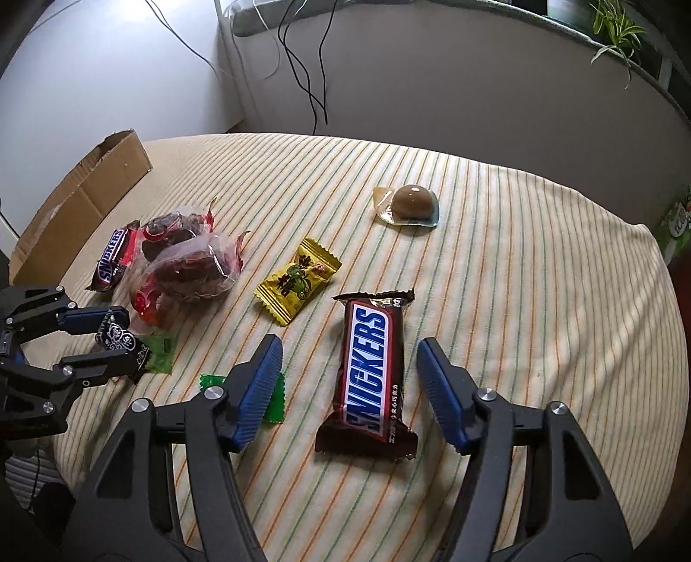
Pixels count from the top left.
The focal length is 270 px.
Query: Ranking the spot at pixel (377, 240) and the spot at pixel (331, 49) by distance from the camera, which comes out farther?
Result: the spot at pixel (331, 49)
Query: Camera distance of the spot at pixel (467, 387) in millimetres?
Result: 79 mm
Query: Estimate the true distance between the spot at pixel (502, 167) and the spot at pixel (206, 343). (in millimetres)
Result: 261 mm
Query: Would you say the spot at pixel (502, 167) or the spot at pixel (366, 361) is farther from the camera?
Result: the spot at pixel (502, 167)
Query: Identify the one closer to the camera: the spot at pixel (206, 343) or the spot at pixel (356, 125).
Result: the spot at pixel (206, 343)
Query: What's the straight distance from the spot at pixel (366, 361) over to the spot at pixel (467, 387) in millimetres?
Result: 41 mm
